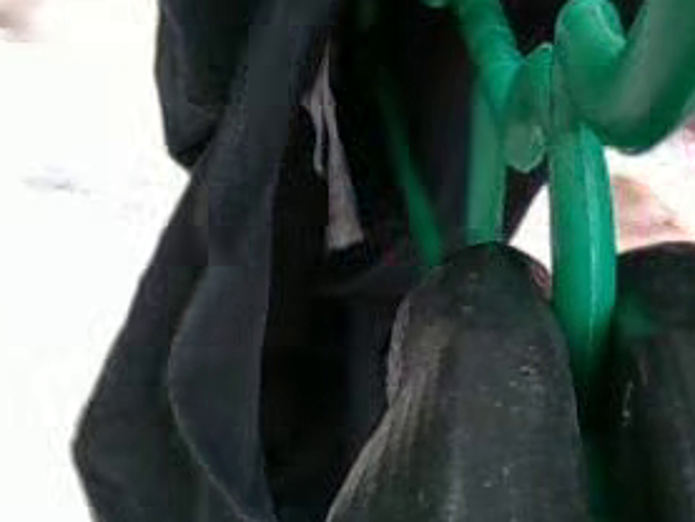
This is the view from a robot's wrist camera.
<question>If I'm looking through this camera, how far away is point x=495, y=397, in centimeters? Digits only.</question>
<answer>6.4</answer>
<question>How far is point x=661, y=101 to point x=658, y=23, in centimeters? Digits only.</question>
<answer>0.6</answer>
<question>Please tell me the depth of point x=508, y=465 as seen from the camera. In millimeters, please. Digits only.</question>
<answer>59</answer>
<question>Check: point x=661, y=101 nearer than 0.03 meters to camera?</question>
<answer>No.</answer>
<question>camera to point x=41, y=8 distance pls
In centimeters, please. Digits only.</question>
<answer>123.2</answer>
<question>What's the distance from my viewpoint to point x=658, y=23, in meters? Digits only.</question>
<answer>0.065</answer>
